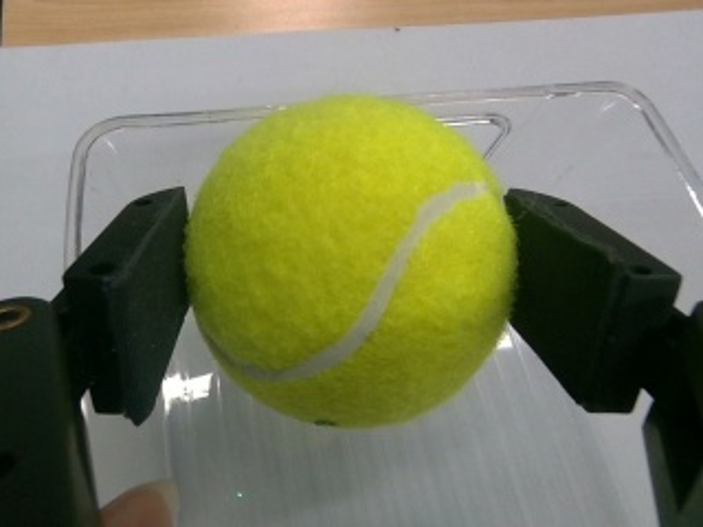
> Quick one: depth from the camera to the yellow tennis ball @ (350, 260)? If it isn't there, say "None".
81 mm.
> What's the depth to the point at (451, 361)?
90 mm.
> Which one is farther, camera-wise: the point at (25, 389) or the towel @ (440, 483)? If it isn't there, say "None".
None
